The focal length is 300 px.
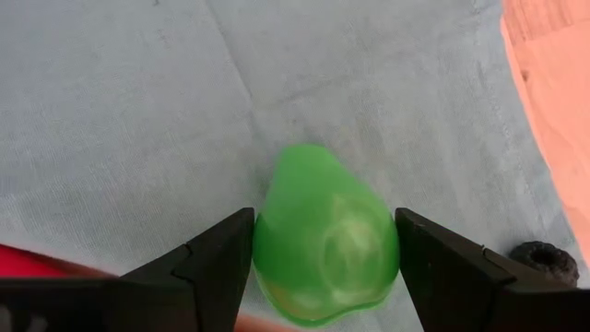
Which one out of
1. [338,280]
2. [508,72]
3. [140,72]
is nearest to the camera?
[338,280]

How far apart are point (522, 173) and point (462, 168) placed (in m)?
0.031

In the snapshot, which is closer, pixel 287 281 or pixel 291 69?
pixel 287 281

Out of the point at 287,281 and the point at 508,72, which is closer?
the point at 287,281

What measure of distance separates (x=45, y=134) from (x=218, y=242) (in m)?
0.084

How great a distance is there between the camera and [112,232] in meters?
0.108

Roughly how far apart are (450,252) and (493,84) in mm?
99

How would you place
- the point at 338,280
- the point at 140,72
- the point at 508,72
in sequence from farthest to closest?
the point at 508,72 > the point at 140,72 > the point at 338,280

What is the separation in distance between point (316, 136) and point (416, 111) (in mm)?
45

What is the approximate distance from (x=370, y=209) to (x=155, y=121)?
85 millimetres

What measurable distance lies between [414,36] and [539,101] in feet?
0.227

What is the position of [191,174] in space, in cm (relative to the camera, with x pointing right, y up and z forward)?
(-4.1, -0.2, 11.4)

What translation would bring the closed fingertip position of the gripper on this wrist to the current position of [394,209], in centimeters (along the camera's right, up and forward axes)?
(3.1, 0.2, 1.7)

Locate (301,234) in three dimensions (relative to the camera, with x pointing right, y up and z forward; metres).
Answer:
(0.001, -0.019, 0.086)

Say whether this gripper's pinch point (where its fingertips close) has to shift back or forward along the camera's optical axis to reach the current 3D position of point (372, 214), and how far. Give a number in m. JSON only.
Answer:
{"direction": "back", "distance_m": 0.019}

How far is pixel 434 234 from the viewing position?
0.264 ft

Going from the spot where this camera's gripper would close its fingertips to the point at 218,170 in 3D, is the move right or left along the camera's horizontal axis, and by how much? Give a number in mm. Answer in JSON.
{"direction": "left", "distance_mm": 41}

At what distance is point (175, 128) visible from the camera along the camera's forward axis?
0.114 metres

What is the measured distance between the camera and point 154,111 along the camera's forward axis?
0.113 meters

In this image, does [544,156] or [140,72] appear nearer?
[140,72]

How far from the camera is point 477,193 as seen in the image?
0.432ft

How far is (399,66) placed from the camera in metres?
0.126

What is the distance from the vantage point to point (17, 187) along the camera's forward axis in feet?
0.342

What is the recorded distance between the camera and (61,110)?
0.108 meters

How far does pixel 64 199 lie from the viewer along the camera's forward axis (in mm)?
106

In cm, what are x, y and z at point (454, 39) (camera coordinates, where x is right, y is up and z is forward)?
(6.8, 5.7, 13.0)

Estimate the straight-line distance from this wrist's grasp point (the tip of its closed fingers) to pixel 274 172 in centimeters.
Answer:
2.7
